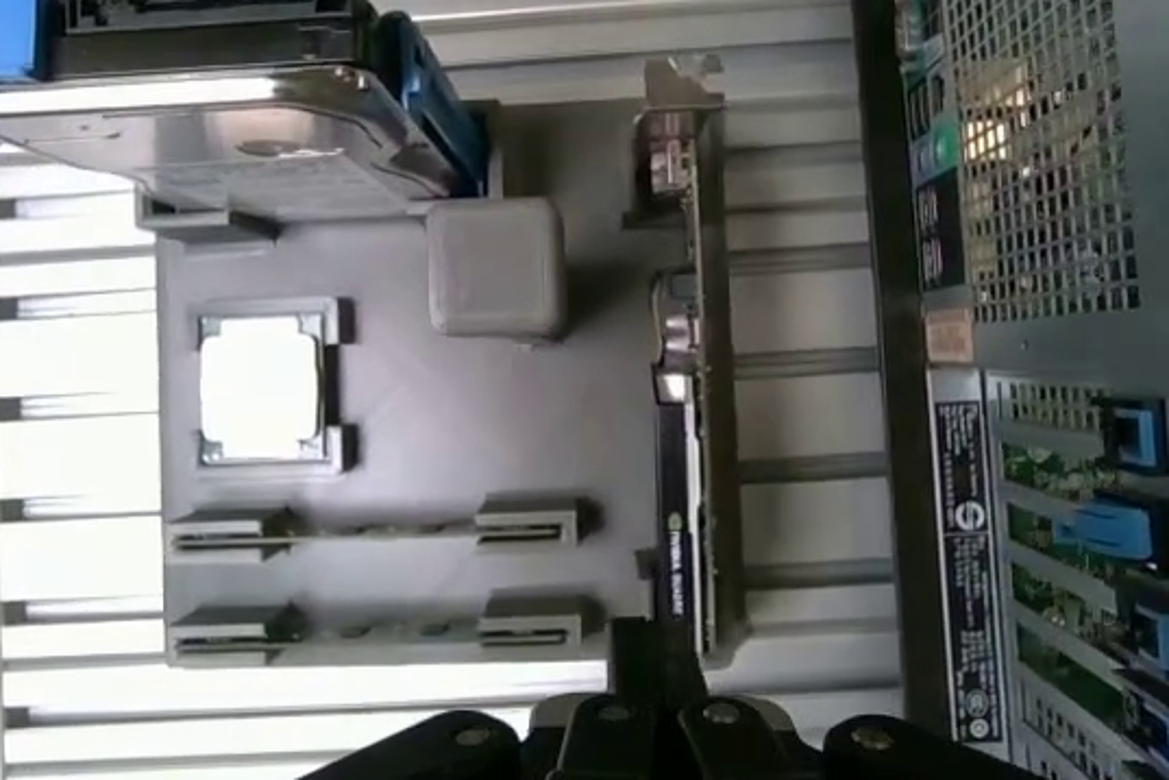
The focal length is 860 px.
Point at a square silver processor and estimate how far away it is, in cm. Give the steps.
Position in the image: (260, 362)
Endpoints: (260, 317), (265, 463)
Size in the image = sqrt((265 - 260)**2 + (463 - 317)**2) = 146 px
Physical size ~ 5.3 cm
Depth = focal length * physical size / size in the image = 860 * 5.3 / 146 = 31.2 cm
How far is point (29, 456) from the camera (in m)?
0.335
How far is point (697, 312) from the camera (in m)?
0.242
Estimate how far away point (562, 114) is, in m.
0.326
